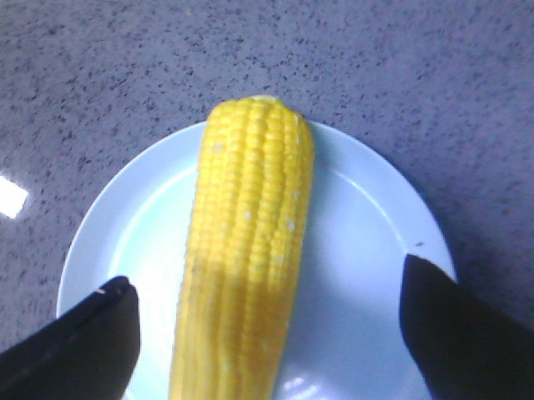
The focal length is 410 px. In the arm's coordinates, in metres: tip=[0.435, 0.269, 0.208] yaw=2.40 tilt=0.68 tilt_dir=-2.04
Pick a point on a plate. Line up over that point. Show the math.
Plate: at (345, 353)
Where the gripper would land: (312, 306)
Error right in the picture ≈ 0.014 m
Error up in the picture ≈ -0.021 m
Picture right, in the arm's axes = (cos(yaw), sin(yaw)) = (cos(2.40), sin(2.40)) = (-0.737, 0.675)
Picture up, in the arm's axes = (-sin(yaw), cos(yaw)) = (-0.675, -0.737)
Move = error right × picture right + error up × picture up = 0.014 × (-0.737, 0.675) + (-0.021) × (-0.675, -0.737) = (0.004, 0.025) m
Target = tip + move = (0.435, 0.269) + (0.004, 0.025) = (0.439, 0.294) m
Distance to move = √(0.004² + 0.025²) = 0.025 m
Lined up already (within 0.02 m)? 0.025 ≥ 0.02, so no
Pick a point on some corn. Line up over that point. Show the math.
Corn: at (249, 214)
Where the gripper would land: (312, 306)
Error right in the picture ≈ -0.016 m
Error up in the picture ≈ 0.034 m
Picture right, in the arm's axes = (cos(yaw), sin(yaw)) = (cos(2.40), sin(2.40)) = (-0.737, 0.675)
Picture up, in the arm's axes = (-sin(yaw), cos(yaw)) = (-0.675, -0.737)
Move = error right × picture right + error up × picture up = -0.016 × (-0.737, 0.675) + 0.034 × (-0.675, -0.737) = (-0.011, -0.036) m
Target = tip + move = (0.435, 0.269) + (-0.011, -0.036) = (0.424, 0.233) m
Distance to move = √((-0.011)² + (-0.036)²) = 0.038 m
Lined up already (within 0.02 m)? 0.038 ≥ 0.02, so no
